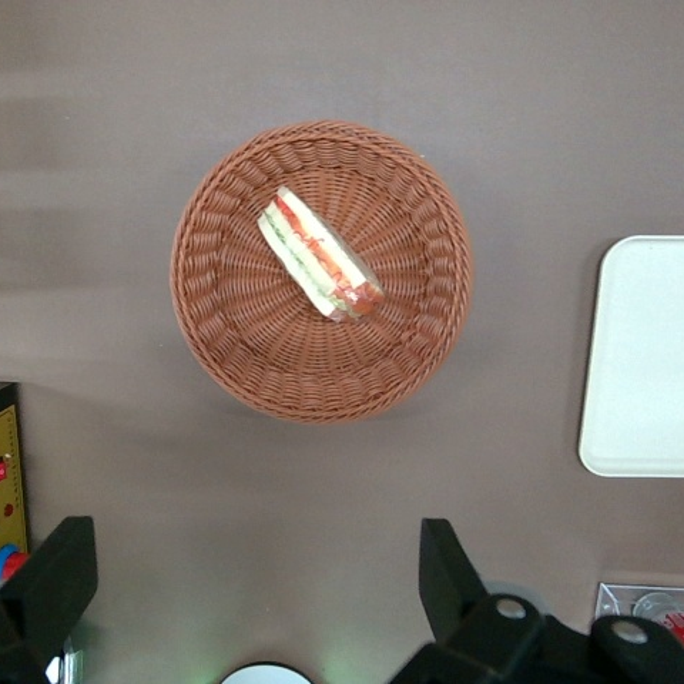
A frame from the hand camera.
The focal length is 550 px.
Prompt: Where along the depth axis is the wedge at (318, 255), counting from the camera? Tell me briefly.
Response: From where the picture was taken, the wedge at (318, 255) is about 0.484 m away.

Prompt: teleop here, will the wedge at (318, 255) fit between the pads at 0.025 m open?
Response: no

